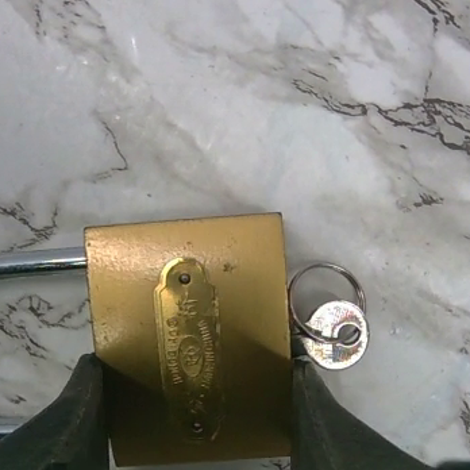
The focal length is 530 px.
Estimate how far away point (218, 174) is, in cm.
14.6
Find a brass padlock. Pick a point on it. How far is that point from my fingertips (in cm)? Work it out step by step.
Where the fingertips would meet: at (212, 373), depth ~ 14.9 cm
Brass padlock: at (187, 293), depth ~ 13.5 cm
Forward = object depth - fingertip depth = 13.5 - 14.9 = -1.4 cm
Right of the fingertips ~ -0.6 cm
Down from the fingertips ~ -2.2 cm
Straight-line distance = sqrt(forward**2 + right**2 + down**2) = sqrt((-1.4)**2 + (-0.6)**2 + (-2.2)**2) = 2.7 cm
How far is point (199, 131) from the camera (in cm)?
14.4
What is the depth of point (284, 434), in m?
0.137
